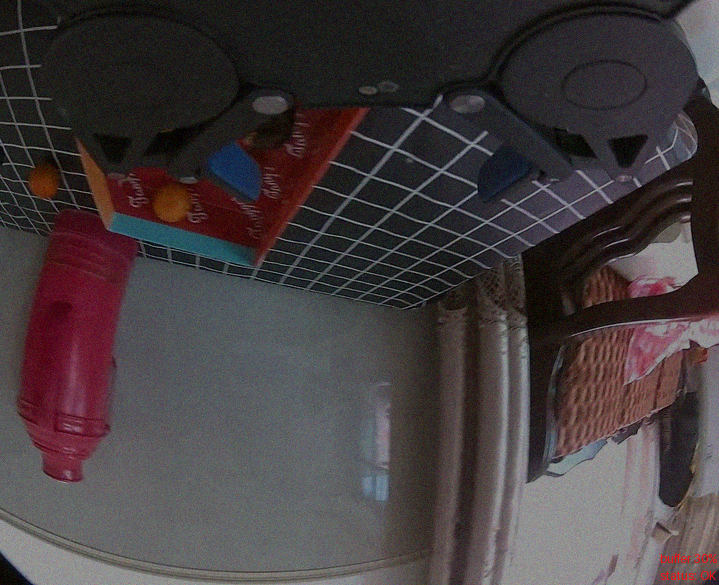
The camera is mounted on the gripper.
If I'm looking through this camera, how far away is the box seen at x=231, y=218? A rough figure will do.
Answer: 326 millimeters.
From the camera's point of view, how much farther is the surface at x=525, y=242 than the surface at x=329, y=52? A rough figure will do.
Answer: 321 millimeters.
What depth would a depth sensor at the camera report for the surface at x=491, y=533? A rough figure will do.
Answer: 448 millimeters.
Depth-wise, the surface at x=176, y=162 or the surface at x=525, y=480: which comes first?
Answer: The surface at x=176, y=162.
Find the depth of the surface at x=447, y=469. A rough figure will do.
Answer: 534 millimeters.
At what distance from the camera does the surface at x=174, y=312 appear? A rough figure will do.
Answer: 483 millimeters.
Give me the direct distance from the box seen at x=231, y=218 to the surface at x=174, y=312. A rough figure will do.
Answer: 261 millimeters.
